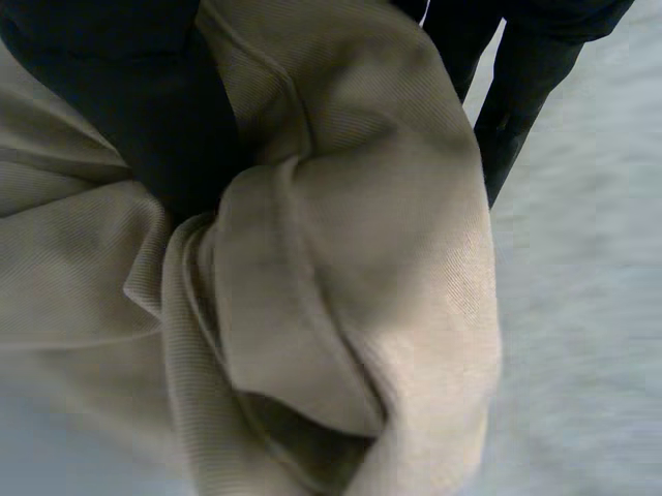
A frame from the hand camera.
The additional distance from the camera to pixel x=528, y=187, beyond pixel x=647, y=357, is 86mm.
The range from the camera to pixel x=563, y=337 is 509mm.
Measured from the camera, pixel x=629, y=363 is 481mm away.
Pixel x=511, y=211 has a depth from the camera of 563mm.
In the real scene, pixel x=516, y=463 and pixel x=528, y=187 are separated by 358mm, point to point.
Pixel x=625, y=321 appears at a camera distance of 492mm.
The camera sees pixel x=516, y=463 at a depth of 494mm.
